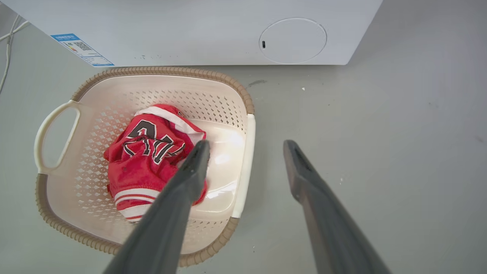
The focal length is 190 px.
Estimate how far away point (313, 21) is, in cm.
29.2
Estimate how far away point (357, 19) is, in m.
0.279
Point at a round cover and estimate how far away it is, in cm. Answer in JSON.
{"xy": [293, 40], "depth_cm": 33.6}
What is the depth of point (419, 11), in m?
0.405
